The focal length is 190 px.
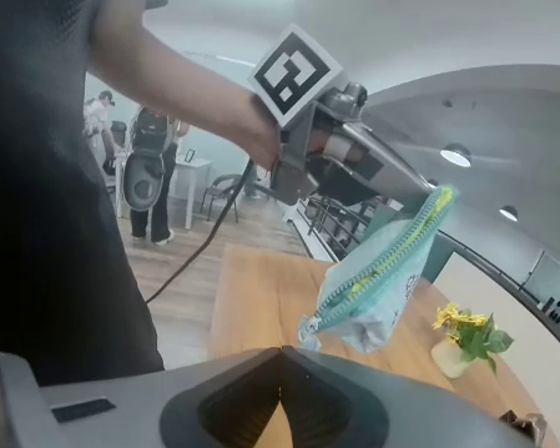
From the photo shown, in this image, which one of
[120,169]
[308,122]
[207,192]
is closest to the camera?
[308,122]

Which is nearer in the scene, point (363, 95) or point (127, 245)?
point (363, 95)

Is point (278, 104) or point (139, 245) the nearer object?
point (278, 104)

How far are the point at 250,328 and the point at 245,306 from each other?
0.197 feet

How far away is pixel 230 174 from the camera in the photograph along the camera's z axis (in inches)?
113.02

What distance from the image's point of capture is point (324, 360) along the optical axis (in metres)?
0.075

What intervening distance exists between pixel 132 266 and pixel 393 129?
512.1 cm

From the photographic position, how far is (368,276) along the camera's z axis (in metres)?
0.124

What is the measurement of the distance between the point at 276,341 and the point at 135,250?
1.838 meters

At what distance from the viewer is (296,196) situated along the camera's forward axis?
20.6 centimetres

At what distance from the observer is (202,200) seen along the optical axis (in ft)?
9.646

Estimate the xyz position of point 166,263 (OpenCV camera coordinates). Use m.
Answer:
(-1.009, 0.328, 1.498)

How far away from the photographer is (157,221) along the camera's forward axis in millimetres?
1677

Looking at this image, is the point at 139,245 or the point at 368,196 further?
the point at 139,245

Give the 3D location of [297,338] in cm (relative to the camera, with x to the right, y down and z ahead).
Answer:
(3.4, 22.0, 32.0)

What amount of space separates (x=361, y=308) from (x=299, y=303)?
12.74 inches

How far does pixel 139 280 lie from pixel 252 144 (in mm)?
1555

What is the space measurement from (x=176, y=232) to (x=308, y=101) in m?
2.272

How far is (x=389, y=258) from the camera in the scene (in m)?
0.124

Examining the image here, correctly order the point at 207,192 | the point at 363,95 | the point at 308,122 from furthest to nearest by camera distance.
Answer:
the point at 207,192 → the point at 363,95 → the point at 308,122

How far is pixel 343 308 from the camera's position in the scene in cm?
12.1

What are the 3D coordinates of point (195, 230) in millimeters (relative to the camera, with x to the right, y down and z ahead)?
(-1049, 58, 2229)

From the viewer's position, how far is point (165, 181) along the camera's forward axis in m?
1.627
